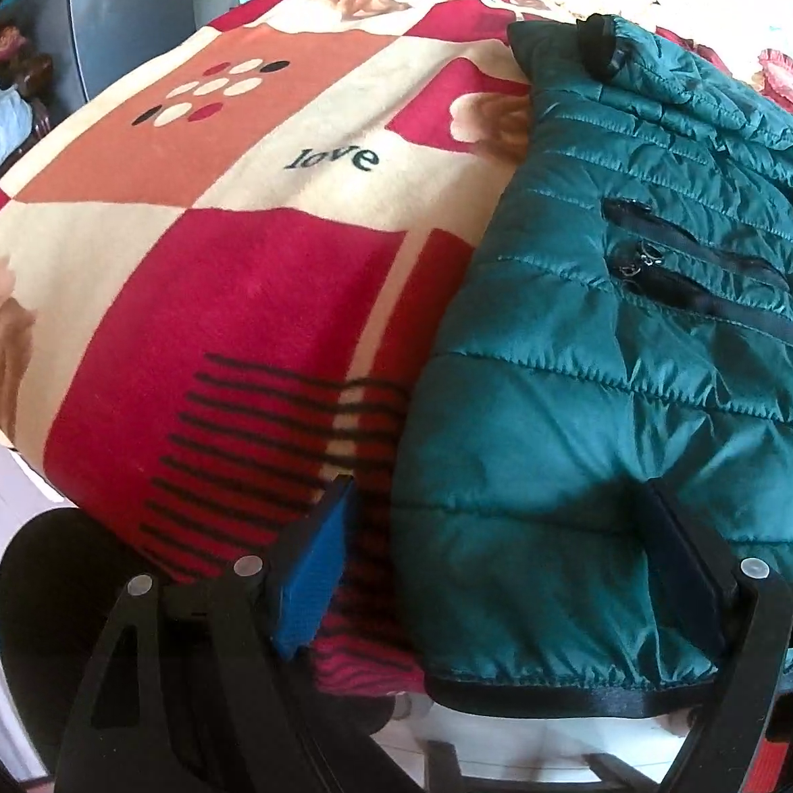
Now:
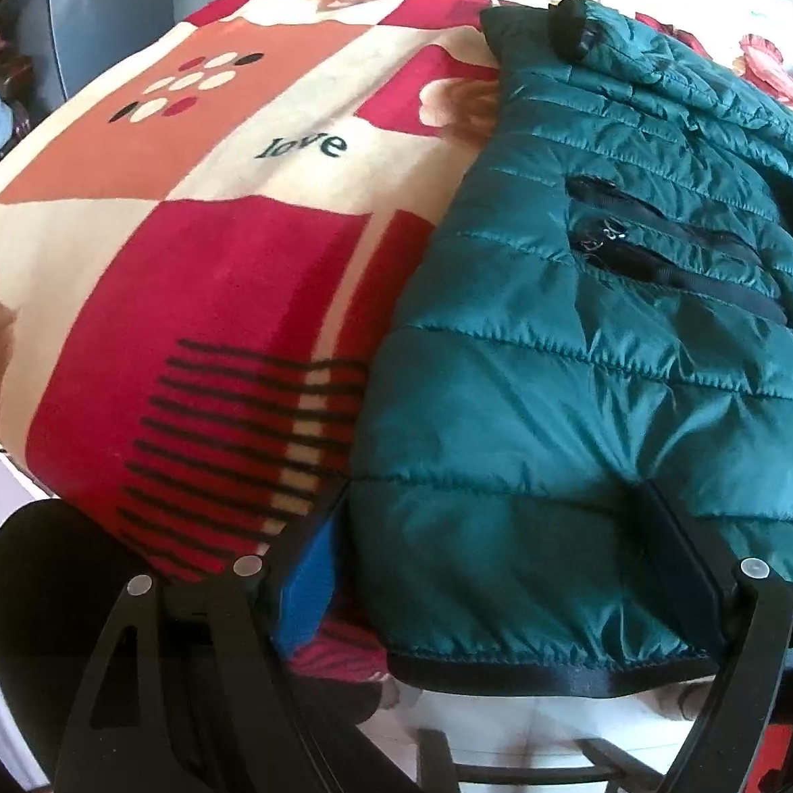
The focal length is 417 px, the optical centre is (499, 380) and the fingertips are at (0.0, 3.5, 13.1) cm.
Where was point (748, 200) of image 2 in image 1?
[776, 224]
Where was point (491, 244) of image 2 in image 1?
[533, 269]
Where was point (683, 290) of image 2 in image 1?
[718, 318]
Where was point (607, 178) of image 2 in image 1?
[642, 202]
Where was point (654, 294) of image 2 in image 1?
[690, 322]
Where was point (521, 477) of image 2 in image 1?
[563, 506]
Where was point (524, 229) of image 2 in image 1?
[564, 254]
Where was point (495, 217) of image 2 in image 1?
[535, 240]
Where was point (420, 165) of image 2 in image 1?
[455, 183]
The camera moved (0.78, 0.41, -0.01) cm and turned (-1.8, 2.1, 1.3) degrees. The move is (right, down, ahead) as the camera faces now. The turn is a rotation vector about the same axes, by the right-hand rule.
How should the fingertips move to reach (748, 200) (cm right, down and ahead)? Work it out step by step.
Same point in image 1: (776, 224)
Lens distortion: too large to triangulate
Estimated depth ≈ 21.1 cm
Right of the camera ≈ 15.7 cm
Down from the camera ≈ -11.3 cm
Offset = (right, down, depth) − fingertips = (15.7, -11.3, 21.1) − (0.0, 3.5, 13.1) = (15.7, -14.8, 8.0) cm
Is that point where the fingertips would close? no
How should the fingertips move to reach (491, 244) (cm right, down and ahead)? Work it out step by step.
Same point in image 1: (533, 269)
Lens distortion: small
Corrected for the turn = (533, 269) rotated by (1.8, -2.1, -1.3) degrees = (515, 255)
Disparity in x = 515 − 491 = 24 px
Pixels from centre = 515 − 499 = 16 px
Depth = (focal length × move right − pixels from centre × move ahead) ÷ disparity = (417 × 0.78 − 16 × (-0.01)) ÷ 24 = (325.26 − (-0.16)) ÷ 24 = 325.42 ÷ 24 = 13.6 cm
Right of the camera ≈ -0.3 cm
Down from the camera ≈ -4.6 cm
Offset = (right, down, depth) − fingertips = (-0.3, -4.6, 13.6) − (0.0, 3.5, 13.1) = (-0.3, -8.1, 0.5) cm
Is that point where the fingertips would close? no
